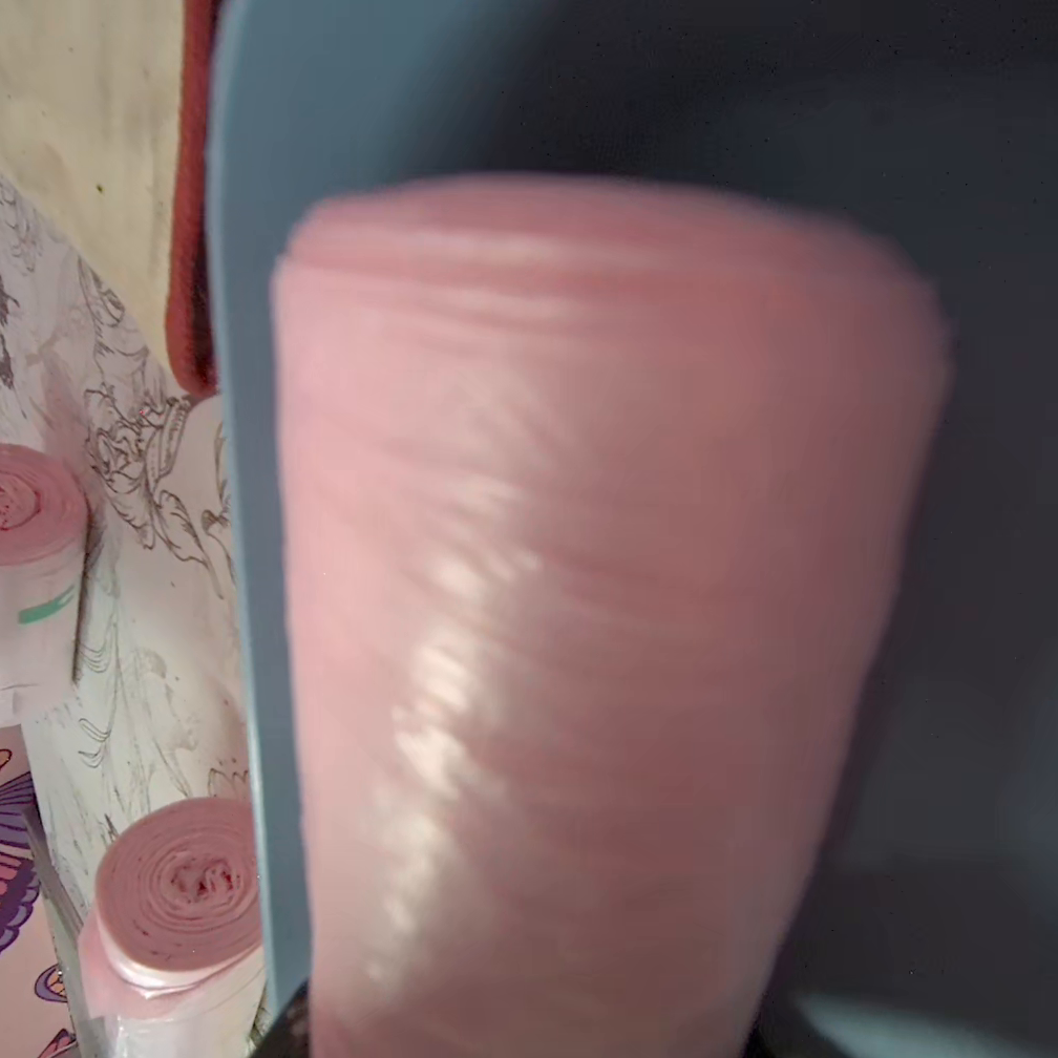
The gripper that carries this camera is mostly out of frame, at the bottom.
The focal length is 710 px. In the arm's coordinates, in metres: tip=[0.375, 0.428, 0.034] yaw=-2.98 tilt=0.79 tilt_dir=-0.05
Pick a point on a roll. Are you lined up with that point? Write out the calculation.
Roll: at (11, 513)
Where the gripper would land if lowered vertically: (602, 943)
Gap right in the image ≈ -0.227 m
Gap up in the image ≈ 0.035 m
Image right, in the arm's axes = (cos(yaw), sin(yaw)) = (cos(-2.98), sin(-2.98)) = (-0.987, -0.161)
Image up, in the arm's axes = (-sin(yaw), cos(yaw)) = (0.161, -0.987)
Move = gap right × image right + gap up × image up = -0.227 × (-0.987, -0.161) + 0.035 × (0.161, -0.987) = (0.230, 0.002) m
New position = tip + move = (0.375, 0.428) + (0.230, 0.002) = (0.605, 0.430) m
Length of the move = √(0.230² + 0.002²) = 0.230 m
Lined up (within 0.02 m)? 0.230 ≥ 0.02, so no
